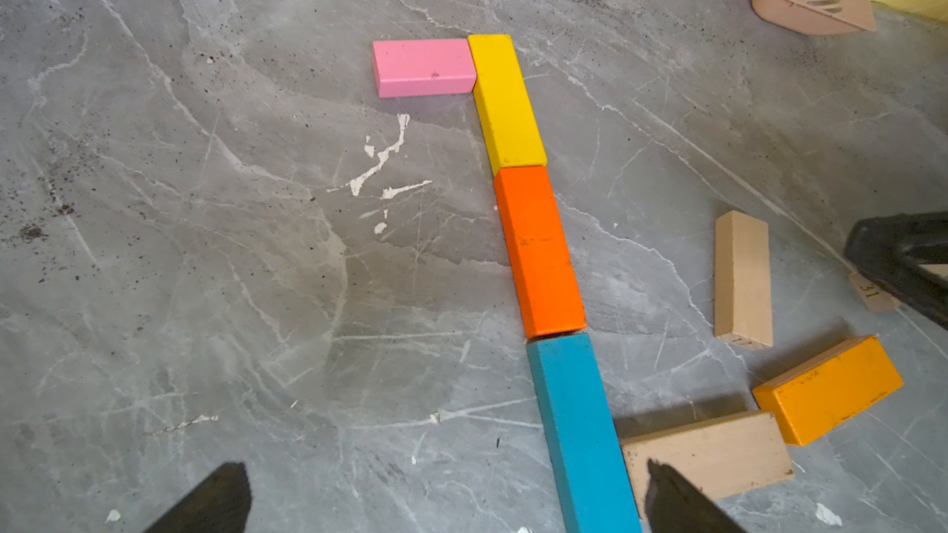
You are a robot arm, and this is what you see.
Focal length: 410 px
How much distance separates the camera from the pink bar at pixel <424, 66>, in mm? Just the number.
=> 245
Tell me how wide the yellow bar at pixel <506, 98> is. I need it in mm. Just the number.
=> 33
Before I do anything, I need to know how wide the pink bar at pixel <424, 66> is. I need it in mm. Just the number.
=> 32
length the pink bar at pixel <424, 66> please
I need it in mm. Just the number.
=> 61
